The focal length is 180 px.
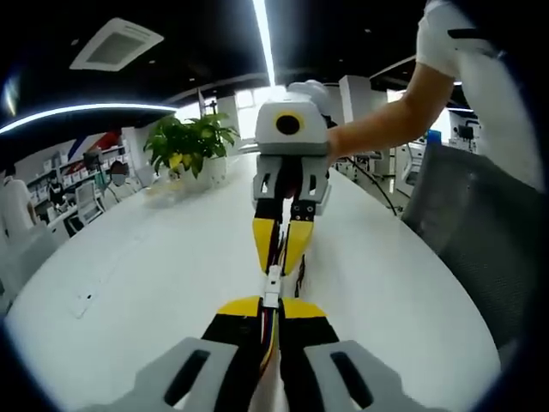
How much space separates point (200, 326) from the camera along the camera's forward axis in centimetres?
15.9

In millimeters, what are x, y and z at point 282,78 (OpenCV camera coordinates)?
(304, -4112, 4416)

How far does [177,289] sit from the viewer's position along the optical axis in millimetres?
212

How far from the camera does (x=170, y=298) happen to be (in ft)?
0.644

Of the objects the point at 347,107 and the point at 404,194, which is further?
the point at 347,107

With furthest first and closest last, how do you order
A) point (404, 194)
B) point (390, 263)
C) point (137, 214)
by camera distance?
point (404, 194) > point (137, 214) > point (390, 263)

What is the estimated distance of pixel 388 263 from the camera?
8.23 inches

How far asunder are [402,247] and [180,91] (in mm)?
6108

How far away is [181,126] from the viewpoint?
1.730 feet

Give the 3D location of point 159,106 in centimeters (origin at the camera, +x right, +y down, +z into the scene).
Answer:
(-363.3, -340.4, 420.8)

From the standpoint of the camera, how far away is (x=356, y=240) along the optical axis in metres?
0.269

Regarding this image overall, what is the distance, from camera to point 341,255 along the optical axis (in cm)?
24.4

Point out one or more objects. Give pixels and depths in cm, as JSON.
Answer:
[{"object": "potted green plant", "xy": [191, 147], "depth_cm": 55.5}]

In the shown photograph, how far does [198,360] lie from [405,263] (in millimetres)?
263

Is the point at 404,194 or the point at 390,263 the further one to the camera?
the point at 404,194

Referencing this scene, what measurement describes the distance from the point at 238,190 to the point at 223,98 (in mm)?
5905

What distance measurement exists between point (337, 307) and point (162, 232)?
400 millimetres

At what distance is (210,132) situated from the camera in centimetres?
57.4
